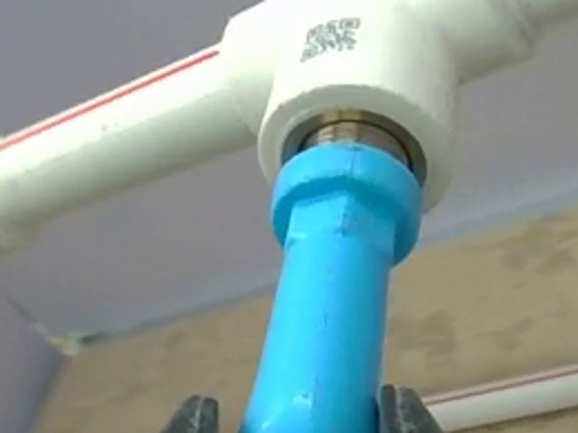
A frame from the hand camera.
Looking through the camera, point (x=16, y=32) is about 0.73 metres away.
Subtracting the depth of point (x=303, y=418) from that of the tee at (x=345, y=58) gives 0.05 metres.
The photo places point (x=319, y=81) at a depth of 0.18 metres.
